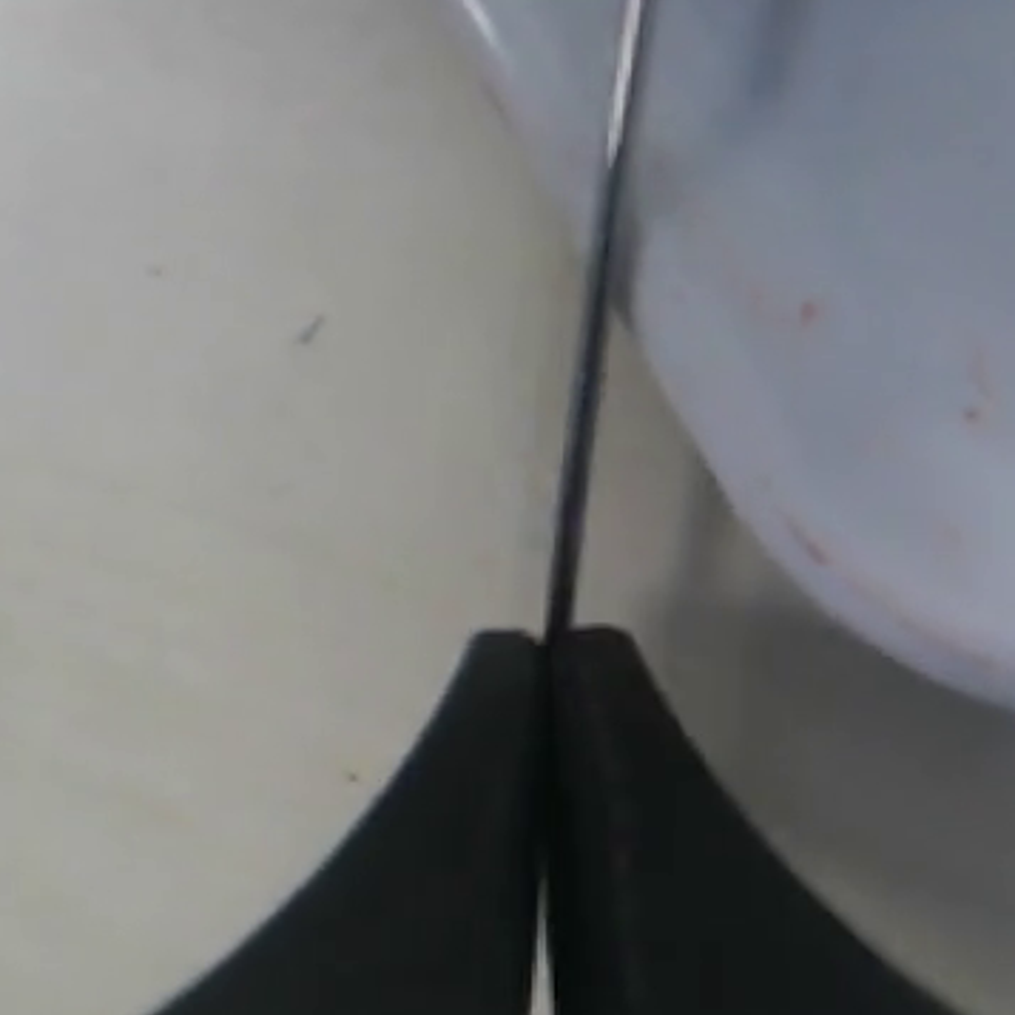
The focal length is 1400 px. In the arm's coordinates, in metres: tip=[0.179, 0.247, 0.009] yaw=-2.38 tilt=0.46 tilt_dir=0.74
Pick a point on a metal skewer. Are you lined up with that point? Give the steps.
Metal skewer: at (584, 388)
Where the gripper would land: (620, 648)
Gap right in the image ~ -0.006 m
Gap up in the image ~ 0.025 m
Image right, in the arm's axes = (cos(yaw), sin(yaw)) = (cos(-2.38), sin(-2.38)) = (-0.724, -0.690)
Image up, in the arm's axes = (-sin(yaw), cos(yaw)) = (0.690, -0.724)
Move = gap right * image right + gap up * image up = -0.006 * (-0.724, -0.690) + 0.025 * (0.690, -0.724) = (0.022, -0.014) m
Target = tip + move = (0.179, 0.247) + (0.022, -0.014) = (0.201, 0.233) m
Length of the move = sqrt(0.022**2 + (-0.014)**2) = 0.026 m
Lined up (within 0.02 m)? 0.026 >= 0.02, so no
